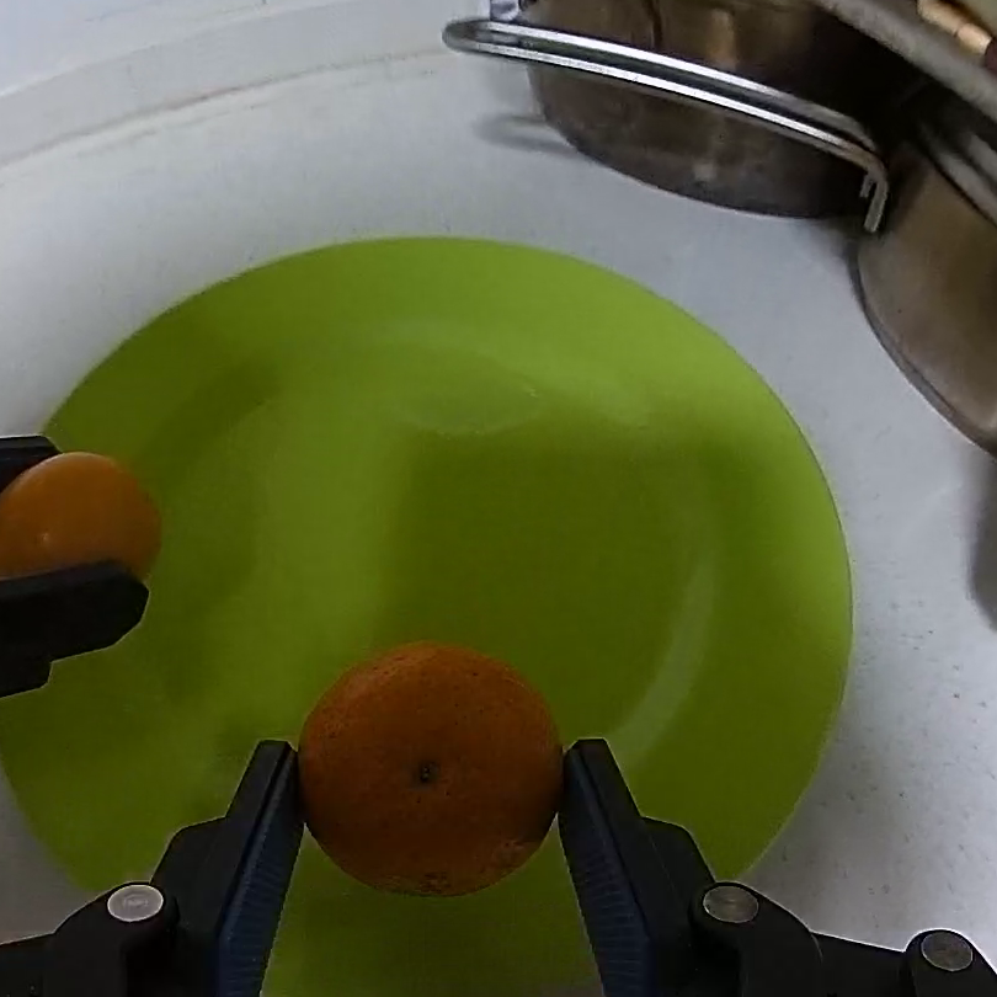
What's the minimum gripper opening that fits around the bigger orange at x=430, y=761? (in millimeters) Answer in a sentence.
The span of the bigger orange at x=430, y=761 from edge to edge is 39 mm.
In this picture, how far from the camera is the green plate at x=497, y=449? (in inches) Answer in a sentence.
In this image, the depth of the green plate at x=497, y=449 is roughly 8.2 in.
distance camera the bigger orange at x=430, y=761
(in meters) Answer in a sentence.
The z-distance from the camera to the bigger orange at x=430, y=761 is 0.104 m.
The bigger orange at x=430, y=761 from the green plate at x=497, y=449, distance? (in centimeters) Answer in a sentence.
The distance of the bigger orange at x=430, y=761 from the green plate at x=497, y=449 is about 12.0 cm.
